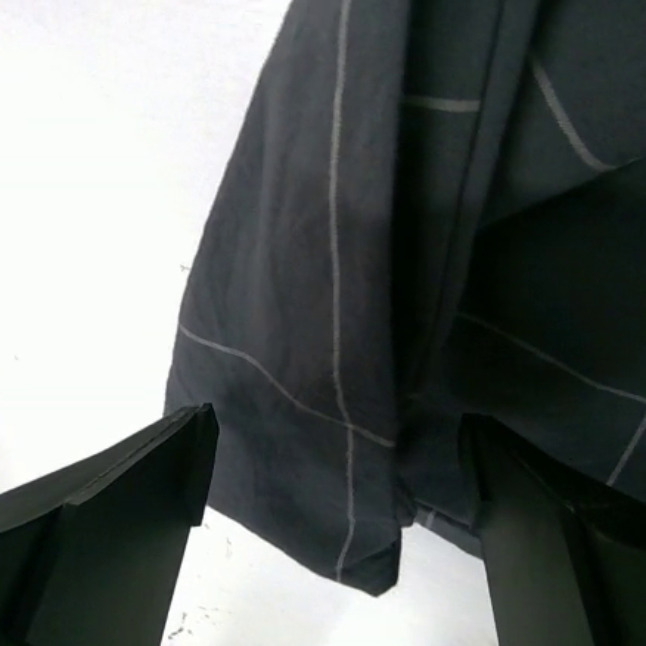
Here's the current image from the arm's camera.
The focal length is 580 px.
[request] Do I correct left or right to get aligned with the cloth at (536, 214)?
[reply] right
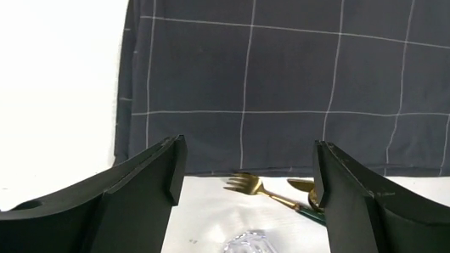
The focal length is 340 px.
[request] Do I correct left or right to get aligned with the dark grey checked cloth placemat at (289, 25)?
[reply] right
